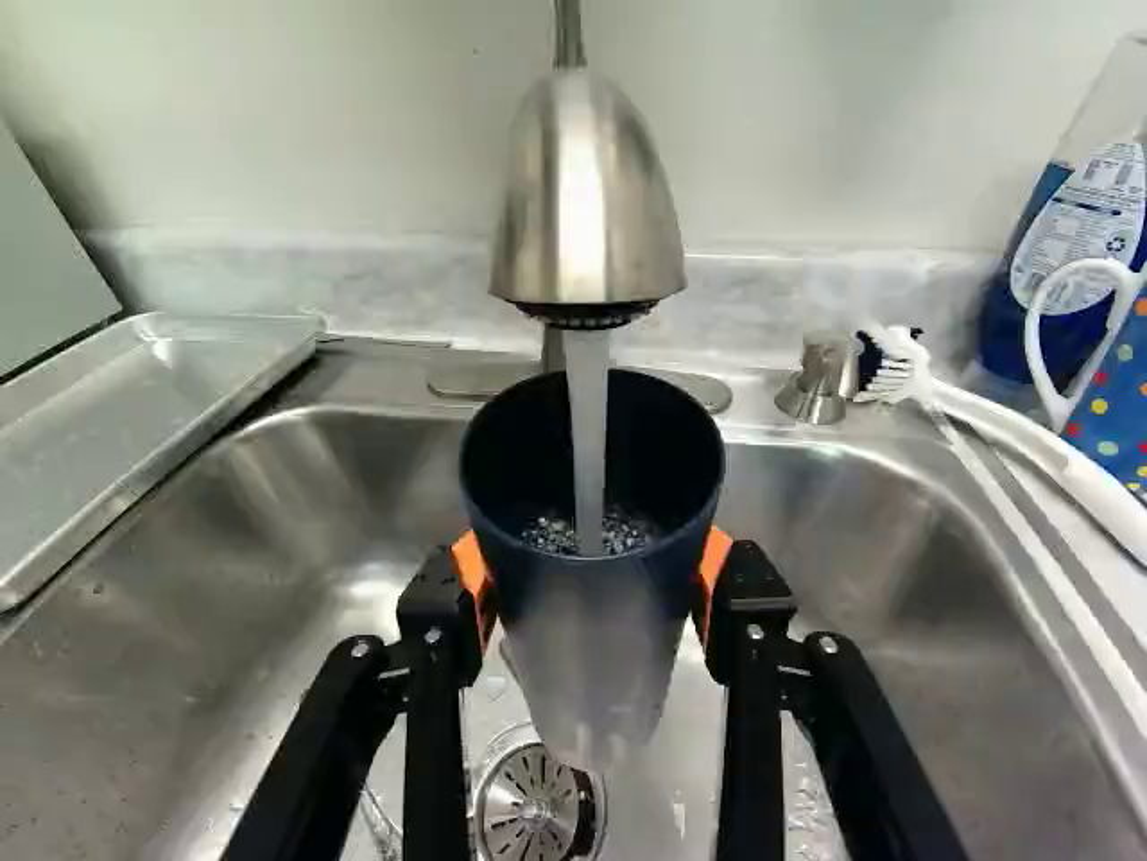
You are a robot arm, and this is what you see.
What's the biggest dimension of the faucet at (814, 395) (metres)?
About 0.069m.
